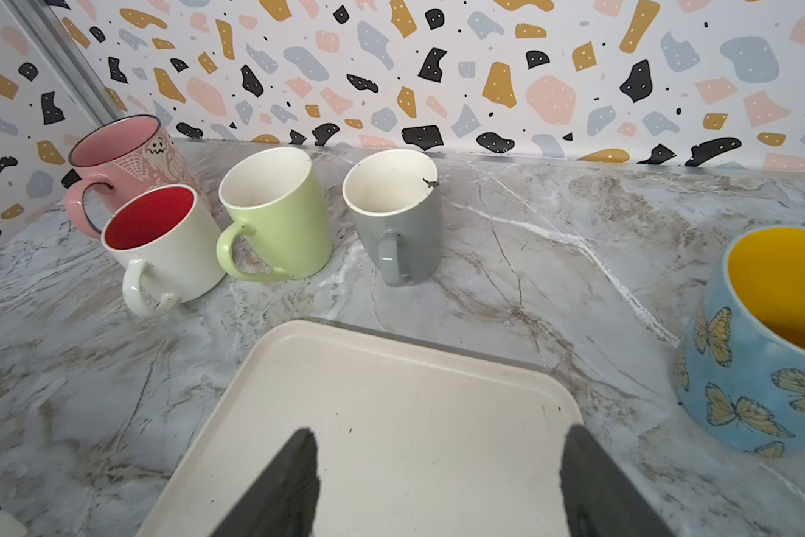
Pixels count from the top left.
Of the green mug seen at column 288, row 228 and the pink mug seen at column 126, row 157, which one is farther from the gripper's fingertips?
pink mug

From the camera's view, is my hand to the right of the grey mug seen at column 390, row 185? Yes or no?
Yes.

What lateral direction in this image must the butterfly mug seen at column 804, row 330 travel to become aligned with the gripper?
left

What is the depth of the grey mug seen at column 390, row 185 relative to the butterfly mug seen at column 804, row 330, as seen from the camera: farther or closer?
farther

